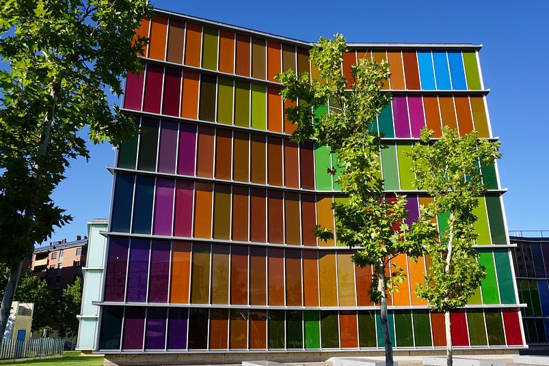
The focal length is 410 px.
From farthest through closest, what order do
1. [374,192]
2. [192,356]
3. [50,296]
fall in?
[50,296]
[192,356]
[374,192]

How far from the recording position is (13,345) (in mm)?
33925

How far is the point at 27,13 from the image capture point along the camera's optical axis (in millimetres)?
9244

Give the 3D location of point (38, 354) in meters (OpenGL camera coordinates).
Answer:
(-22.85, -16.60, -38.76)

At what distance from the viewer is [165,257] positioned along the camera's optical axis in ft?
87.8

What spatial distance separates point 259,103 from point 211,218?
33.7ft

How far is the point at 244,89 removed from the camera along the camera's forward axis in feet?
107

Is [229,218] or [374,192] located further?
[229,218]

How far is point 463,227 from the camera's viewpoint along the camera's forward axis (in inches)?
668

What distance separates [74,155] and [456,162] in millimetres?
14930

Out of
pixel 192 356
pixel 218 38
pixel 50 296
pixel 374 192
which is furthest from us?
pixel 50 296

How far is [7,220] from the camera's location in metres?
7.96

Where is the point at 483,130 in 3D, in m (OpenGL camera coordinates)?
(17.26, 4.35, -33.76)

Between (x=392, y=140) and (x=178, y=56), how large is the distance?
59.3 ft

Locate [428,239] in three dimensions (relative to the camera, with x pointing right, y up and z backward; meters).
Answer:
(3.85, -1.41, -10.13)

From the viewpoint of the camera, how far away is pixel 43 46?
9.21 m

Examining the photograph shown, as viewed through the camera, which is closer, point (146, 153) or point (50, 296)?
point (146, 153)

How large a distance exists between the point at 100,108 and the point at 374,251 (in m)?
7.93

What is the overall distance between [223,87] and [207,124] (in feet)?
11.9

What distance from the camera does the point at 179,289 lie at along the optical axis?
26491 millimetres

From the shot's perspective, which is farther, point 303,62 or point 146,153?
point 303,62

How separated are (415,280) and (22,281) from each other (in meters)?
61.7

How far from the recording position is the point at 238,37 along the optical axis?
3352cm
